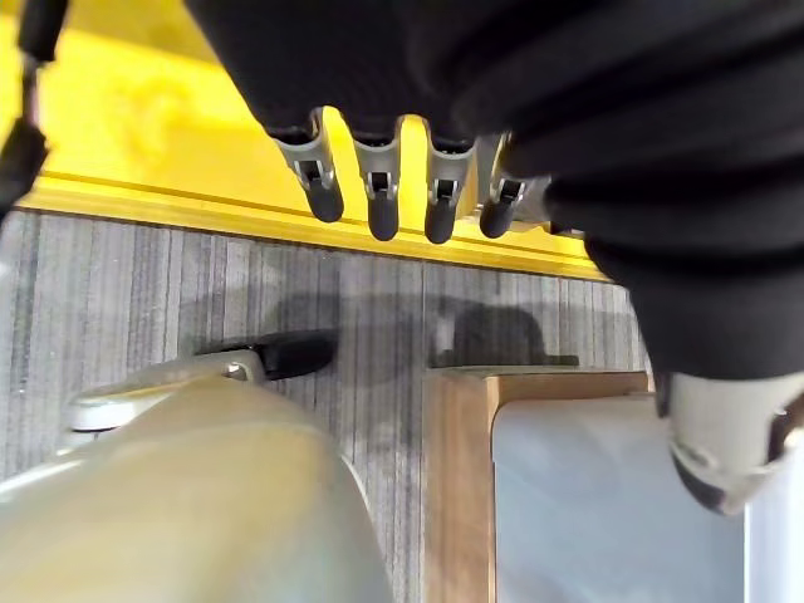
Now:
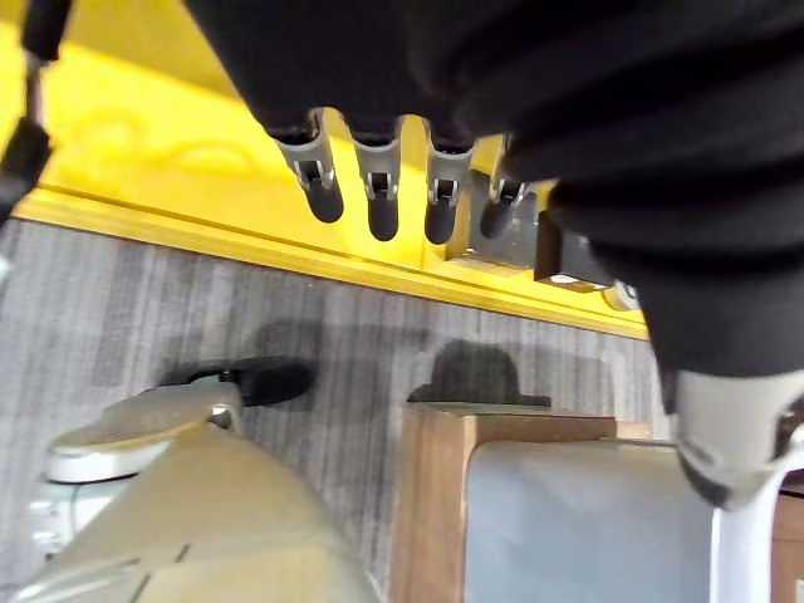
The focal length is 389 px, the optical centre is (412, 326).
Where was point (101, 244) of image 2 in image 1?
[118, 230]
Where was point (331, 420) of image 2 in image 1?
[356, 388]
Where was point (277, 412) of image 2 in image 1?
[303, 384]
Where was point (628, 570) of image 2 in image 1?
[658, 519]
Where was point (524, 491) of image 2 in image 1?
[550, 447]
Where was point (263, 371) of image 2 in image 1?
[285, 345]
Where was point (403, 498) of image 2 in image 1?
[432, 460]
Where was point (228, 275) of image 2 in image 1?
[242, 253]
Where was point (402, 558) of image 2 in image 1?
[434, 517]
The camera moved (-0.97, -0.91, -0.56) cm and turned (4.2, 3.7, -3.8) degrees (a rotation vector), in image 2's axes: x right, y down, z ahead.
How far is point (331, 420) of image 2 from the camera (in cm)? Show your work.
In image 1: (356, 388)
Lens distortion: small
With the camera's turn undone = (356, 388) rotated by (-4.2, -3.7, 3.8) degrees = (324, 414)
Parallax in x = 324 − 331 = -7 px, too small to triangulate
Estimated depth ≈ 60.8 cm
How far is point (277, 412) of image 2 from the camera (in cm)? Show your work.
In image 1: (303, 384)
Lens distortion: small
With the camera's turn undone = (303, 384) rotated by (-4.2, -3.7, 3.8) degrees = (269, 407)
Parallax in x = 269 − 277 = -8 px, too small to triangulate
Estimated depth ≈ 57.5 cm
